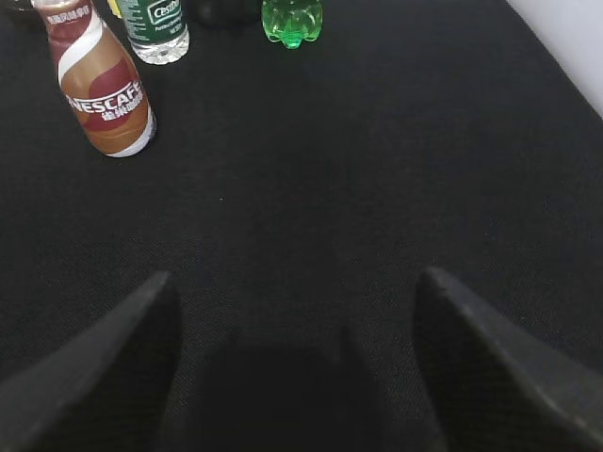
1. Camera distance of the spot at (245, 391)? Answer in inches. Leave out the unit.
9.8
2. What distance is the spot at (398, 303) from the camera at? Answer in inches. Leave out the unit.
11.0
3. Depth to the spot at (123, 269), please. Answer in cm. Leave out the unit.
29.3
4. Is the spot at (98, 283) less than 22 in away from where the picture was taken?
yes
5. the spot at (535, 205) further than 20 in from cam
no
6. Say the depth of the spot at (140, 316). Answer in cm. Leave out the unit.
9.0
